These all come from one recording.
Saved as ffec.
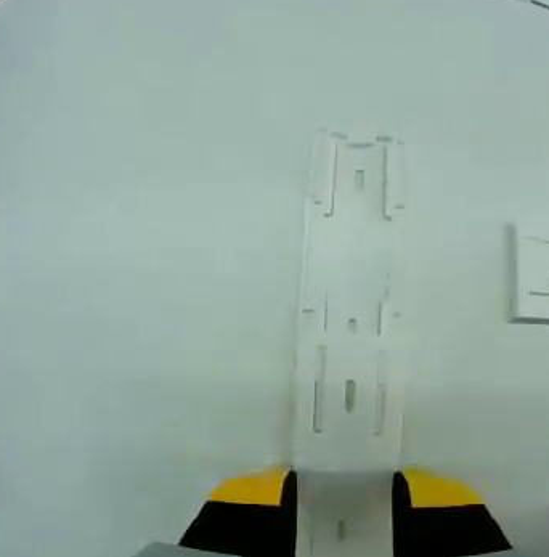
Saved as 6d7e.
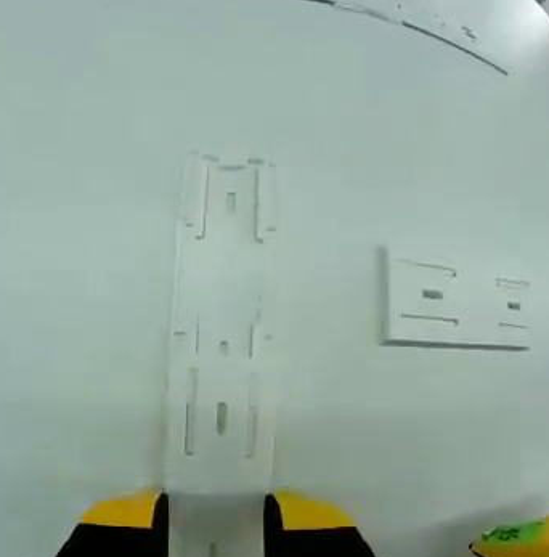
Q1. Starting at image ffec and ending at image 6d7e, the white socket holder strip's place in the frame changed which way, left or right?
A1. left

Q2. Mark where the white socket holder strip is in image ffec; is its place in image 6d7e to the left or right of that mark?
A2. left

